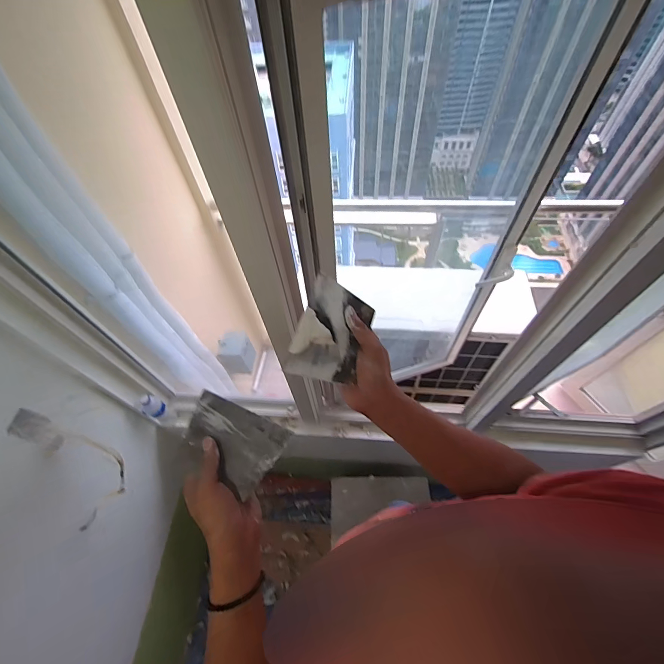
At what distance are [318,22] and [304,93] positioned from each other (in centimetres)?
6.8

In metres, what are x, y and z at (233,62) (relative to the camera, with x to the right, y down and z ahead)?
(-0.108, -0.296, 0.376)

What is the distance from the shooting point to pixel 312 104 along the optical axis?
1.426ft

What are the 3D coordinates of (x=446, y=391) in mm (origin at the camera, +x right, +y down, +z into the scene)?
(546, 286, 1635)

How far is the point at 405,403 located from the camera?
438mm

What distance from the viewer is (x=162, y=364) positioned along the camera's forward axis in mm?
1239

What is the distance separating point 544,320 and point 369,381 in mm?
518

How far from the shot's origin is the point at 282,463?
196.2 centimetres

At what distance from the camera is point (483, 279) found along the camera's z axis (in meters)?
0.925

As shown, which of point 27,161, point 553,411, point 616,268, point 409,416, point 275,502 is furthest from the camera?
point 275,502

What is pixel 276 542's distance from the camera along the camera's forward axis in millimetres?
1809

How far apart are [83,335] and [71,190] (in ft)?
1.191

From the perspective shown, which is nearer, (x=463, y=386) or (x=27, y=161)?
(x=27, y=161)

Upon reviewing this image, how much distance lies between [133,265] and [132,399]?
17.20 inches

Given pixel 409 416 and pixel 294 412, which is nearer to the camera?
pixel 409 416

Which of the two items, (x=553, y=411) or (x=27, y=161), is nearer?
(x=27, y=161)

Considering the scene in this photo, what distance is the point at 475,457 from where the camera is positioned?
0.421 meters

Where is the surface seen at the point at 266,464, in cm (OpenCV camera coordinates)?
(-8.3, 16.7, 43.2)

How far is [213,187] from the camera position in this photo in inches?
17.30

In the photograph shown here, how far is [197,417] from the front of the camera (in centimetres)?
46.7

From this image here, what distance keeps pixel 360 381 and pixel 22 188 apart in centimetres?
82.7

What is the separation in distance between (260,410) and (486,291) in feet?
2.858

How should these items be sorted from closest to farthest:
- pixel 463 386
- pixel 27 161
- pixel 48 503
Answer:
pixel 27 161 < pixel 48 503 < pixel 463 386
